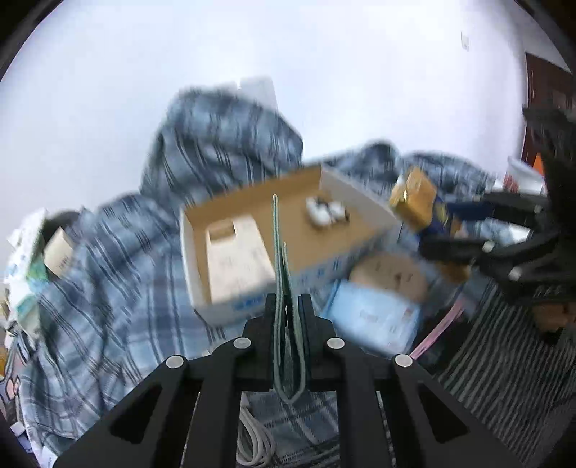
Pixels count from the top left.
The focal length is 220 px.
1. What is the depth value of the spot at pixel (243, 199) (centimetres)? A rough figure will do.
About 33 centimetres
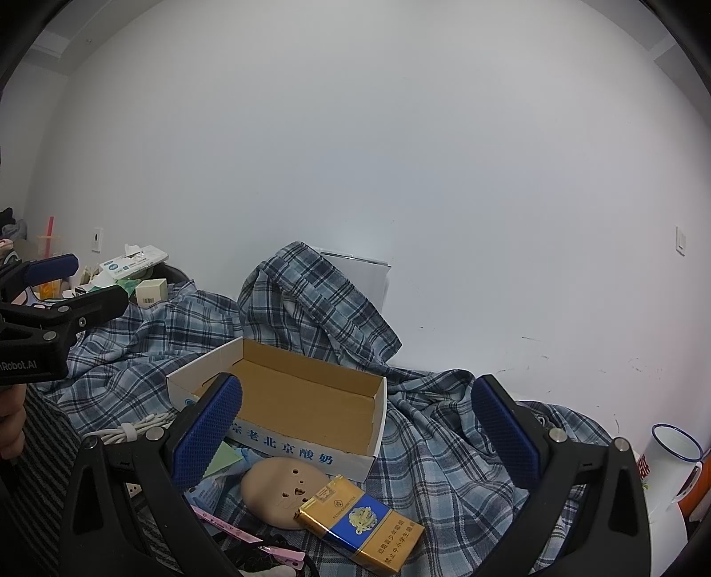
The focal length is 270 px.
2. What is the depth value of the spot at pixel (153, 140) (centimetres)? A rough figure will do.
About 59 centimetres
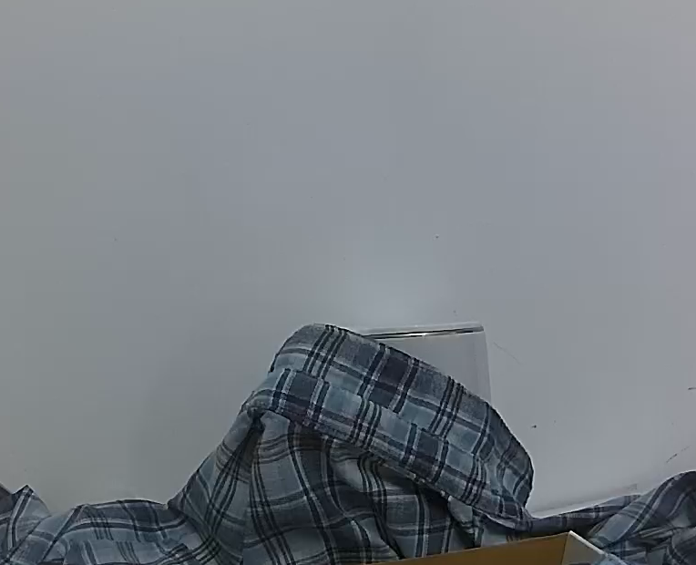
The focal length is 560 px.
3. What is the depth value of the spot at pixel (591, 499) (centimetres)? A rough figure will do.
About 58 centimetres
